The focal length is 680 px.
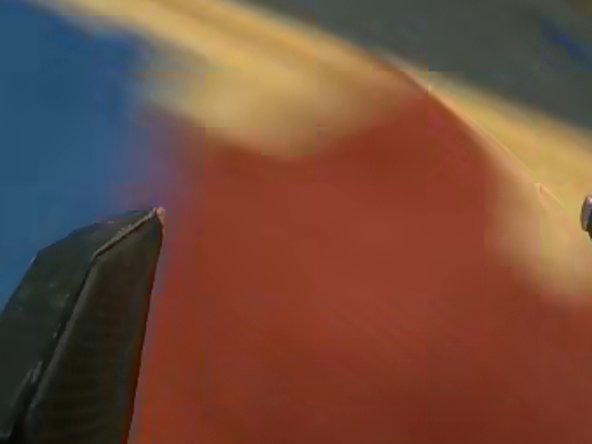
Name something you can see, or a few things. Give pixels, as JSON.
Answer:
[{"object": "rust-red sock", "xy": [352, 380]}]

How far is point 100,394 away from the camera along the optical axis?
0.255 ft

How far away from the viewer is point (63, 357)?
67 mm

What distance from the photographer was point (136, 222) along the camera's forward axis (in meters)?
0.094

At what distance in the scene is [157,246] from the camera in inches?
4.02

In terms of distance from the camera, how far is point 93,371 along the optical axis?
7.5 centimetres

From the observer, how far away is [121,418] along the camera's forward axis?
0.282 feet

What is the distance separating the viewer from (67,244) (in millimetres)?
83

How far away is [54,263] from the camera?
0.259ft
